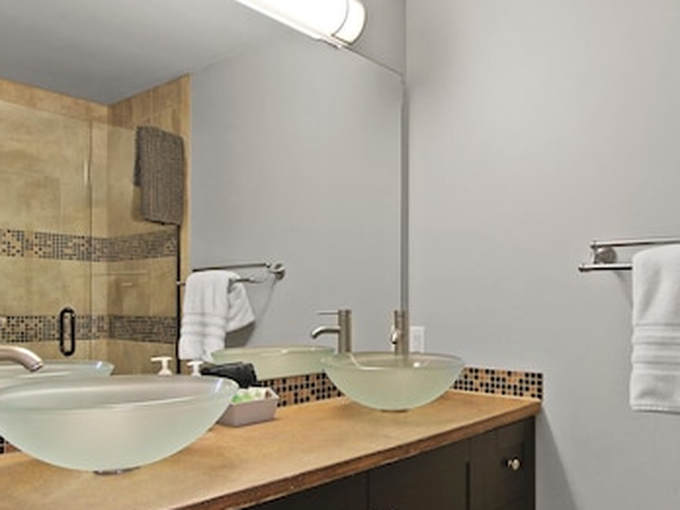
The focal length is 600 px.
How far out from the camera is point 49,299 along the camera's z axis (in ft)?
4.51

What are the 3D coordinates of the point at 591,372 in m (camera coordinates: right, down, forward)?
(0.69, 0.32, 1.53)

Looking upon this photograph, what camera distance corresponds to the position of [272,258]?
1758mm

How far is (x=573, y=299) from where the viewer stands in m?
1.59

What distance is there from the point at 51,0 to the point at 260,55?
51 centimetres

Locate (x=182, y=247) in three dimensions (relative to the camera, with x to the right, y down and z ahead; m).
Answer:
(-0.37, -0.01, 1.58)

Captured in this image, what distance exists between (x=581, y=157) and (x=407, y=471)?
969 mm

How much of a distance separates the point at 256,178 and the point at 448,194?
60 cm

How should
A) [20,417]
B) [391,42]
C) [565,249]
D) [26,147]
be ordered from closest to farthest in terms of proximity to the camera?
1. [20,417]
2. [26,147]
3. [565,249]
4. [391,42]

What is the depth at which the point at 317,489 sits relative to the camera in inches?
43.5

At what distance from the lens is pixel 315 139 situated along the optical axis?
1906 millimetres

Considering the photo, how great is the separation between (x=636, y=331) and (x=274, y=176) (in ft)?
3.51

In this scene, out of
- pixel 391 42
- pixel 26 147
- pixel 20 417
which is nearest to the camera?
pixel 20 417

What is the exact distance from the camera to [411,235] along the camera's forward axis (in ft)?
6.67

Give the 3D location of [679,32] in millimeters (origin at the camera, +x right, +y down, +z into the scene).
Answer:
(855, -563, 1429)

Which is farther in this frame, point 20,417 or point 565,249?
point 565,249

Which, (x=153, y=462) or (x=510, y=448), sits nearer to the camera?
(x=153, y=462)

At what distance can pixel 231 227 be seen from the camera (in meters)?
1.68

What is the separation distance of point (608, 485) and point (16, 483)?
132 cm

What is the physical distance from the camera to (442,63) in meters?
1.99

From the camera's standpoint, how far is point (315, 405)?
1.78 metres

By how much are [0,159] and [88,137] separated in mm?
177
